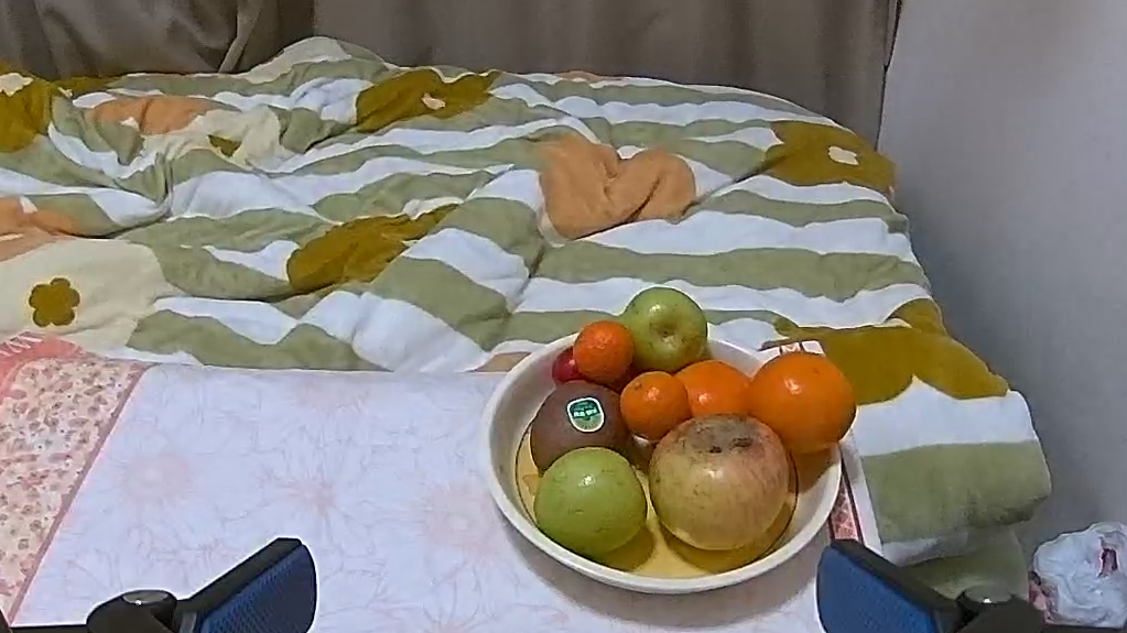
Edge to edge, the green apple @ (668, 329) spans 1.8 inches.
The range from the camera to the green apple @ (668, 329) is 18.9 inches.
